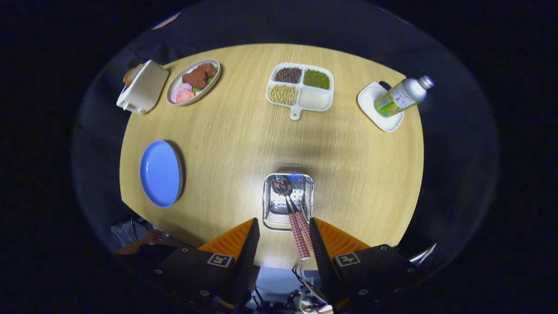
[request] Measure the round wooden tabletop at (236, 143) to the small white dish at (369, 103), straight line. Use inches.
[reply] 13.6
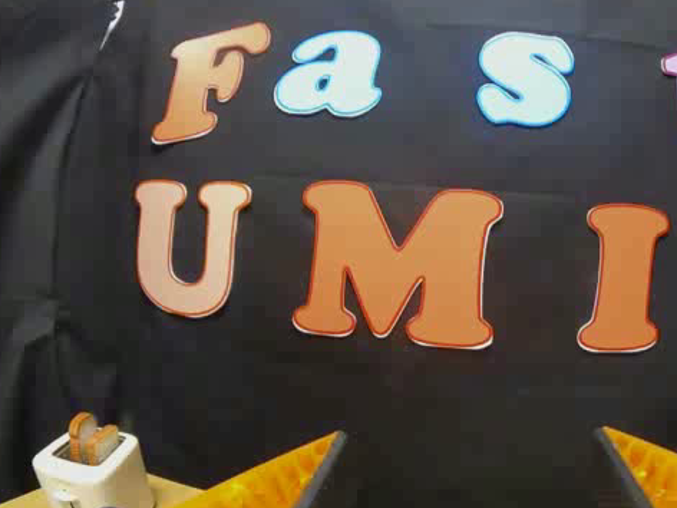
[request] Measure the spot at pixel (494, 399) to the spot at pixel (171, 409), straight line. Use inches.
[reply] 26.7
